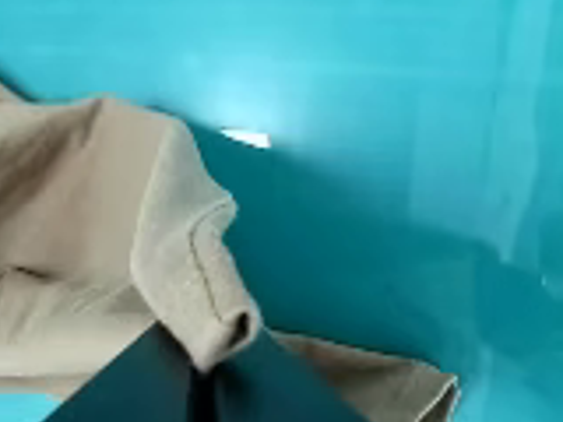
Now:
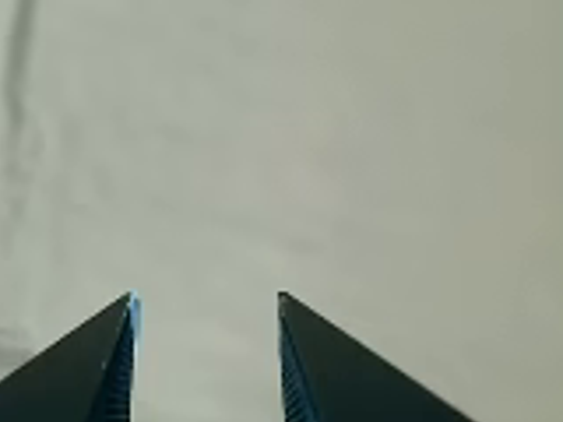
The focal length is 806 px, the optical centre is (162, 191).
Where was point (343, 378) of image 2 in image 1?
on the gripper
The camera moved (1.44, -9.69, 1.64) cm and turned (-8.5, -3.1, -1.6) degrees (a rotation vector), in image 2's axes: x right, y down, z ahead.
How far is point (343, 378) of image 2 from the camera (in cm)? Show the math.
Match in image 1: it moves with the camera, so can't triangulate
Depth ≈ 12.3 cm
